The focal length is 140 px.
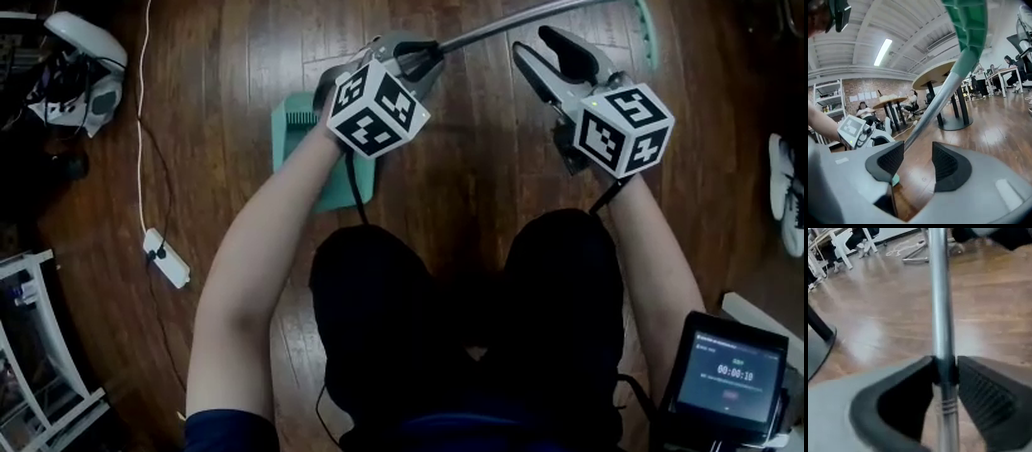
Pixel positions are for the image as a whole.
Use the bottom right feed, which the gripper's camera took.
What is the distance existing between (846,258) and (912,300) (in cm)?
195.1

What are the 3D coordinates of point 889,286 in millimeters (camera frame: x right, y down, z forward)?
(-232, -377, 996)

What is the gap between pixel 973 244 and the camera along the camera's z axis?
948 mm

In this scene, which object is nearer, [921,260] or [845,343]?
[845,343]

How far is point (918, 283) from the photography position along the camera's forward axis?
852 millimetres

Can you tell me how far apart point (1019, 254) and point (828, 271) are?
11.833ft

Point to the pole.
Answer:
(941, 291)

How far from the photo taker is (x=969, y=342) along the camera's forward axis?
464 mm

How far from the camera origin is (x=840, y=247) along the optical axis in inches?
70.76

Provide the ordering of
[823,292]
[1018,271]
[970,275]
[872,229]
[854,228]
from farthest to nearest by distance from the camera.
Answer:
[872,229] > [854,228] > [823,292] > [970,275] > [1018,271]

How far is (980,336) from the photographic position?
0.455m

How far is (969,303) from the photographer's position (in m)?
0.569

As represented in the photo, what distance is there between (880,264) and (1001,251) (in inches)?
53.96

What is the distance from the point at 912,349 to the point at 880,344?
0.159 metres

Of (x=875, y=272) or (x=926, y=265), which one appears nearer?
(x=926, y=265)

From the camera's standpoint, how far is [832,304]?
47.48 inches

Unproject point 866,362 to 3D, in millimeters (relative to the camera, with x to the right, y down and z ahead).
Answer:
(-210, 94, 591)

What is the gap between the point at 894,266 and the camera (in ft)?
4.138
